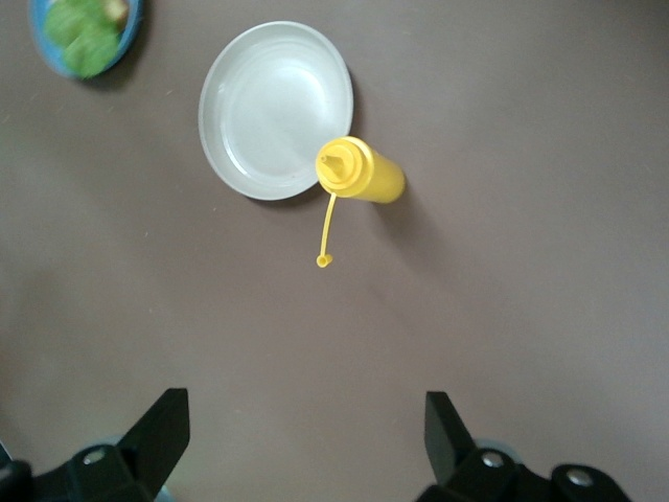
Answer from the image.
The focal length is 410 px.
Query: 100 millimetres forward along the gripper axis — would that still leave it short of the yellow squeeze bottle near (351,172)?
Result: Yes
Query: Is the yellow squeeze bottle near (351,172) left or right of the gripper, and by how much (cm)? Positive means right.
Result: 2.3
